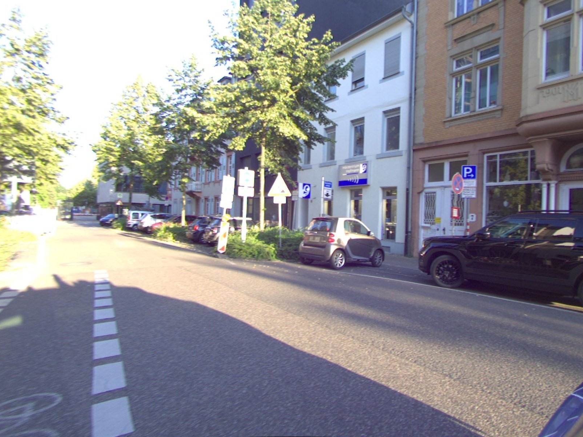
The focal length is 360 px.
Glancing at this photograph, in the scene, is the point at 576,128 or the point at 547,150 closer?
the point at 576,128

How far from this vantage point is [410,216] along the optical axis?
1529 centimetres

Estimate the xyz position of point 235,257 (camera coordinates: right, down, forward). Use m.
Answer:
(-2.02, 1.35, 12.97)

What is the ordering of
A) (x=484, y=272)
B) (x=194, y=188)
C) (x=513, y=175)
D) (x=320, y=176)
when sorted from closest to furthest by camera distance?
1. (x=484, y=272)
2. (x=513, y=175)
3. (x=320, y=176)
4. (x=194, y=188)

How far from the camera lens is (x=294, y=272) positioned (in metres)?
9.20

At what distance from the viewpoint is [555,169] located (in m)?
10.6

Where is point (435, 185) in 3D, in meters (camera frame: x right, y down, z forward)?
(5.83, -1.29, 14.67)

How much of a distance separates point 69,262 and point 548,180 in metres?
14.3

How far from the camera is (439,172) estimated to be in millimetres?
15752

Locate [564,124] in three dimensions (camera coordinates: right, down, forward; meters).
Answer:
(7.45, -2.47, 9.84)

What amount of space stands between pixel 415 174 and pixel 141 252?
36.9 ft

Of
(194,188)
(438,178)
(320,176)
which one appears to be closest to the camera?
(438,178)

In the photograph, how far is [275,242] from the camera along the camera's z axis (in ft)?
45.5

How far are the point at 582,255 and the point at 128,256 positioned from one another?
11.7 m

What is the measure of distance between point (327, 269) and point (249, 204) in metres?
18.1

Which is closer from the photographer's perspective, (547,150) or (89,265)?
(89,265)

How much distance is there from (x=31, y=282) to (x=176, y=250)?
7277 mm

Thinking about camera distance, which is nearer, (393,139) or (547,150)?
(547,150)

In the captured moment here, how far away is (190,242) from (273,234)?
266 inches

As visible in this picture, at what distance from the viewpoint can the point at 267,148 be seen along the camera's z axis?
15.3 meters

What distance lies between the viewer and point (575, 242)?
21.0 feet

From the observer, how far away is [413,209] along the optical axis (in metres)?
15.1

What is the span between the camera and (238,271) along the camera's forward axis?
912cm
